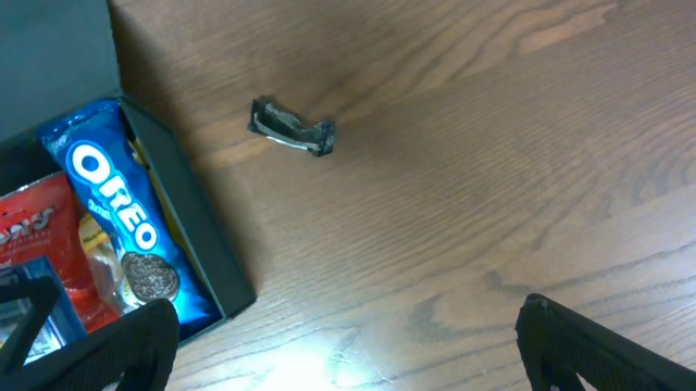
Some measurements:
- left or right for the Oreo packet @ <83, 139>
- left
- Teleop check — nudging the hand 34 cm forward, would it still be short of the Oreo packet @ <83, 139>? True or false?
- false
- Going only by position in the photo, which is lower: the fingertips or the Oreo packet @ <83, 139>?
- the fingertips
